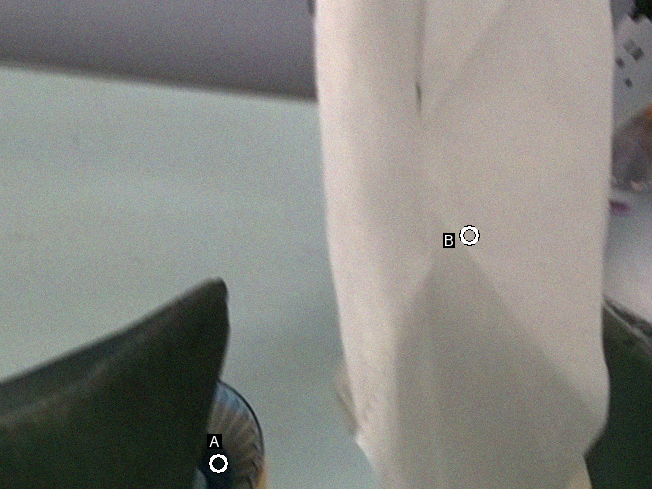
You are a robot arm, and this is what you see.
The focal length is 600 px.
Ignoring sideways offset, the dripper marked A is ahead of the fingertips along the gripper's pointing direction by 4.1 centimeters.
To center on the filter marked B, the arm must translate right.
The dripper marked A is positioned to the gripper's left.
